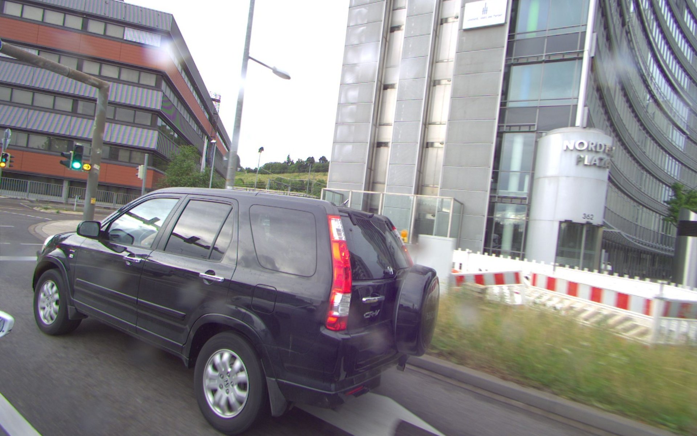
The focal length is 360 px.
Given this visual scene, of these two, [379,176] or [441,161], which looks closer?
[441,161]

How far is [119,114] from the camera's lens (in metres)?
40.8

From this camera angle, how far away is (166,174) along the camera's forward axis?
36370mm

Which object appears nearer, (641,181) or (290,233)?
(290,233)

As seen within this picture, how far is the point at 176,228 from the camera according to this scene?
3.05m

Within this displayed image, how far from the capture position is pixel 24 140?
35.1 meters

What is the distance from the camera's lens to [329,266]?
3.86 meters

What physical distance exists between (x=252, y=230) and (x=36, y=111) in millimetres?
44999

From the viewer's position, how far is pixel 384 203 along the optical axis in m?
20.1

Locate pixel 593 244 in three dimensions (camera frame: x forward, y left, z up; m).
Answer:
(17.14, -11.65, -0.75)

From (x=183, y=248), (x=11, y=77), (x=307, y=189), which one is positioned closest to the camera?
(x=183, y=248)

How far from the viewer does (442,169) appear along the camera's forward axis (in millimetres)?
18712

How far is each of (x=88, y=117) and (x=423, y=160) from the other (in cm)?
3487

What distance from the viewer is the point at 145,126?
3722cm

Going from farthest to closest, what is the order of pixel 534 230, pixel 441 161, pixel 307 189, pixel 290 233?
pixel 307 189
pixel 441 161
pixel 534 230
pixel 290 233

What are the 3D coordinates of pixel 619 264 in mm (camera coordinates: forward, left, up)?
(31189, -23474, -3061)

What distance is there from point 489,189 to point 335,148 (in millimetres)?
9229

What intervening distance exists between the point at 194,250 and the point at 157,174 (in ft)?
134

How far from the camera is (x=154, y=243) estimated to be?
3616 millimetres

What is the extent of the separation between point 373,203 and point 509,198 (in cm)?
760

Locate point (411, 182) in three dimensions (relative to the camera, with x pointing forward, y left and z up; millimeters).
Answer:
(19519, -3348, 2387)

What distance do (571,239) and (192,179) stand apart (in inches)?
1297
